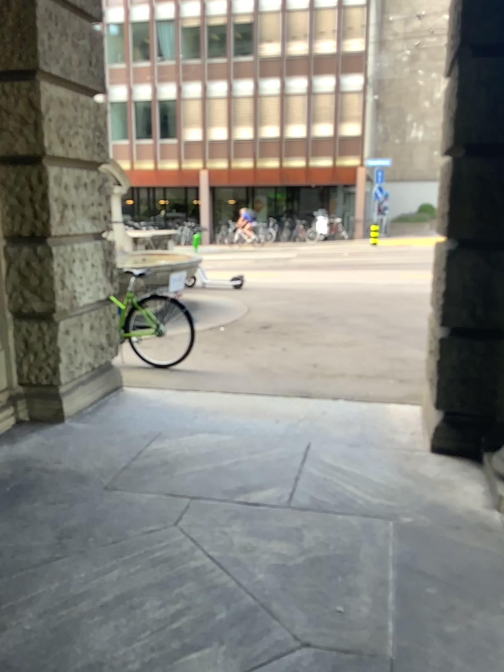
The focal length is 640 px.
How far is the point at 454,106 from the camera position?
12.2 feet

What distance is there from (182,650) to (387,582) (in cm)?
87

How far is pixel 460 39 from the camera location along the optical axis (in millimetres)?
3595

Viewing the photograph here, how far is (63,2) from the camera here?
13.3 feet

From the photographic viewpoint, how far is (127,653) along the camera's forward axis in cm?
210

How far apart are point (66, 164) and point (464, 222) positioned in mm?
2602

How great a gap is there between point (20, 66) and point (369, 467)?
3297 mm

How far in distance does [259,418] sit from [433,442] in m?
1.24

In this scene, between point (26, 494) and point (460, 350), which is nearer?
point (26, 494)

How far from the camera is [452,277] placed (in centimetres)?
381

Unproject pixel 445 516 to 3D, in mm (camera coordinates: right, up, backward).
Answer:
(929, -865, -3070)

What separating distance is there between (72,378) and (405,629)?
10.0ft

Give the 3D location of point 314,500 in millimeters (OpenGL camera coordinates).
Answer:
(316, -838, -3241)

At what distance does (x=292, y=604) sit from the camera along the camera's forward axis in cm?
238

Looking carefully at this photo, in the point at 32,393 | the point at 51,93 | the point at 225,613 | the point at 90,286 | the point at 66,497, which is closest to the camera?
the point at 225,613

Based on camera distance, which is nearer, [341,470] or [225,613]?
[225,613]

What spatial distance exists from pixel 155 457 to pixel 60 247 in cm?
165

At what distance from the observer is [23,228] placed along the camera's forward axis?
14.0ft

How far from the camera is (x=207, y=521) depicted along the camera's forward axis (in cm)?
301

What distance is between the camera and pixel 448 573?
259 centimetres

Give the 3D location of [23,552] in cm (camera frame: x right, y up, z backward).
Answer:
(-97, -92, -269)

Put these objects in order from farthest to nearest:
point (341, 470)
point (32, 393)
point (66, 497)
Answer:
point (32, 393)
point (341, 470)
point (66, 497)

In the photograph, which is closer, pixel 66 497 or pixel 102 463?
pixel 66 497
